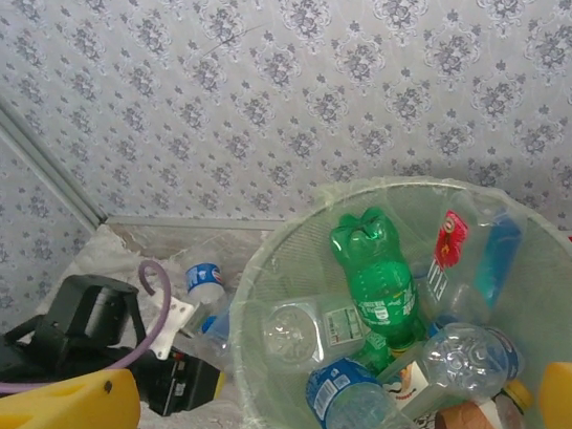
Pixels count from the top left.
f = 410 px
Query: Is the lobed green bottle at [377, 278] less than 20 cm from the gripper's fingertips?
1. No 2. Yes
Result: 1.
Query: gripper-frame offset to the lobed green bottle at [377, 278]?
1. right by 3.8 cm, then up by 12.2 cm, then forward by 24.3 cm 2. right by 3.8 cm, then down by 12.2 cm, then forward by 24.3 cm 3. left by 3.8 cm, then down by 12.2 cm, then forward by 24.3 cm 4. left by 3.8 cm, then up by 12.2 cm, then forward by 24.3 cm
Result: 2.
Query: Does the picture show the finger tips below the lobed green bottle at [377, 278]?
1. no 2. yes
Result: 2.
